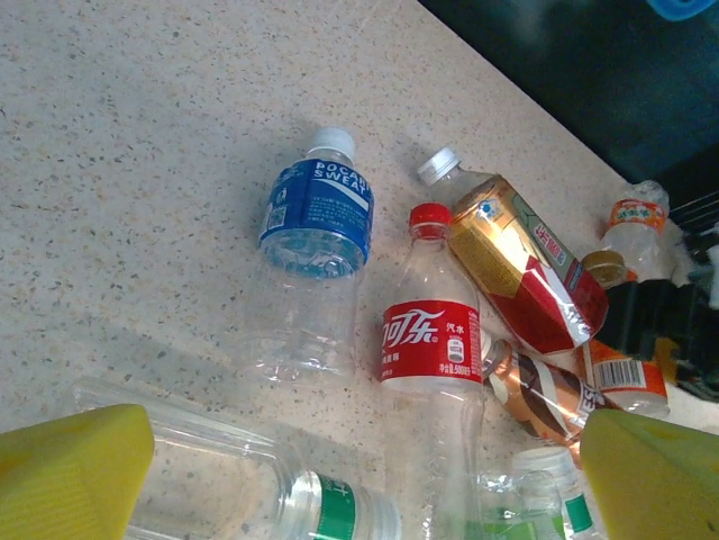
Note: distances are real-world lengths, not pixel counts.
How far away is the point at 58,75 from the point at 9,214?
3.50 inches

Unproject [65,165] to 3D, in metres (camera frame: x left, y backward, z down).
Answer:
(0.156, -0.229, -0.055)

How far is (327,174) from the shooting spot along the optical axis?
24.2 centimetres

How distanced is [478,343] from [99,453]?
0.719 ft

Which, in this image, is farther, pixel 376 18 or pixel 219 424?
pixel 376 18

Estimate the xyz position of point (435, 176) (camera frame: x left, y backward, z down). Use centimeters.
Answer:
(-5.7, -33.1, -7.1)

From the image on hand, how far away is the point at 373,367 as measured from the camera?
0.945 feet

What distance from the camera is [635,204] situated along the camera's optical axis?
0.486m

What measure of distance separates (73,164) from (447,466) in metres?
0.260

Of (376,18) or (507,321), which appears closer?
(507,321)

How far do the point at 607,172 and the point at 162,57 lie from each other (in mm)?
548

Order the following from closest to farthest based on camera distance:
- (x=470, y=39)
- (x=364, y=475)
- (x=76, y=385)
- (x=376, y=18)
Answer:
(x=76, y=385)
(x=364, y=475)
(x=376, y=18)
(x=470, y=39)

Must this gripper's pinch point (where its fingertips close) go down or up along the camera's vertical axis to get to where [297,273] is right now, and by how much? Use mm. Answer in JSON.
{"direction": "up", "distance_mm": 32}

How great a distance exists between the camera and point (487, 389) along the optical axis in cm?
33.5

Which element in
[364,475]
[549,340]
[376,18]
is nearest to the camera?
[364,475]

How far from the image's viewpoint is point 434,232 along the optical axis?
0.301 m

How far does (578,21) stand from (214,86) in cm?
39.6

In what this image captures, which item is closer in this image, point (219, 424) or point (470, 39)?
point (219, 424)

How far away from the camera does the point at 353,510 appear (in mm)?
201

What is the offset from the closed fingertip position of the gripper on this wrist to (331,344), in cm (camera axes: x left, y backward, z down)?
(1.4, -11.6, 0.2)

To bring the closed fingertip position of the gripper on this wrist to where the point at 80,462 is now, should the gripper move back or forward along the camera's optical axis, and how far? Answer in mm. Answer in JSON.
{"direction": "back", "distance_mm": 21}

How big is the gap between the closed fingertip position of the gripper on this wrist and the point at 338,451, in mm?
179

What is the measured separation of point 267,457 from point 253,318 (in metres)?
0.076

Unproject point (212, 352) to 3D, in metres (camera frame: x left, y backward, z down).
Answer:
(0.080, -0.237, 0.045)

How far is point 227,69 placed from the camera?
30.6 centimetres

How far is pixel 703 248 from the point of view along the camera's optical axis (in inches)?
13.96

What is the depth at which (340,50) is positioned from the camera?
377 millimetres
